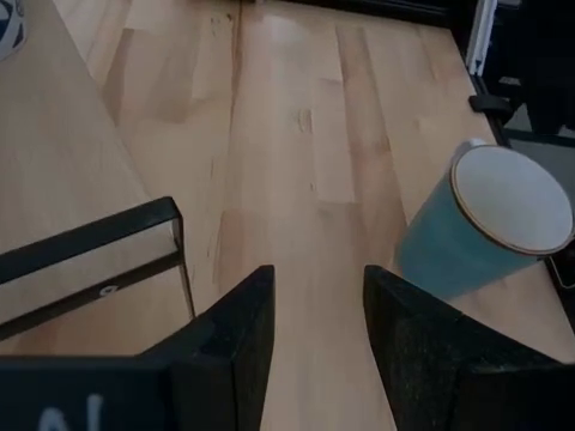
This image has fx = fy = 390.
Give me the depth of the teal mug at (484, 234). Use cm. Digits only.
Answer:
25.8
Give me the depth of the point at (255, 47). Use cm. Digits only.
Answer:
50.5
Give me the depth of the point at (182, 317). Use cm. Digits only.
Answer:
30.6
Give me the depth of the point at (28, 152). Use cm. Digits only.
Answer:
19.1
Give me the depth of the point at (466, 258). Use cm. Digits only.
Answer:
28.4
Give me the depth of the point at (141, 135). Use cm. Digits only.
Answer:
39.6
